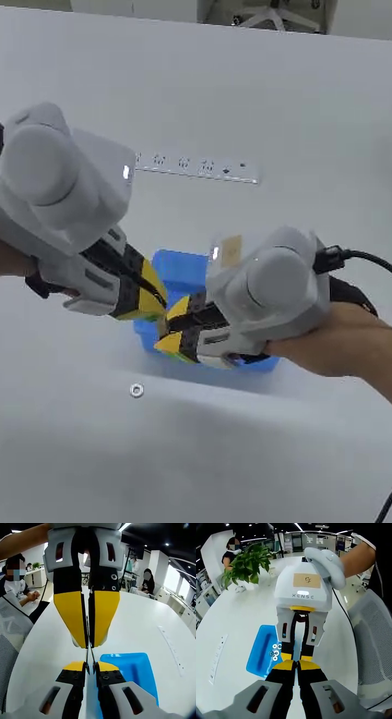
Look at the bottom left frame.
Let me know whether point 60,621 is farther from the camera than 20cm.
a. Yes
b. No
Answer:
a. Yes
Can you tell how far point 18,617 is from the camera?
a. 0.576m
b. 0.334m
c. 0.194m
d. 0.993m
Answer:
c. 0.194m
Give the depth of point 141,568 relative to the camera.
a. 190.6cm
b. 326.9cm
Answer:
b. 326.9cm
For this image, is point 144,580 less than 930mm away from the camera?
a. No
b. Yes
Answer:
a. No
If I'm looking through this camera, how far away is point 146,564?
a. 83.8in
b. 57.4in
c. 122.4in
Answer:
c. 122.4in
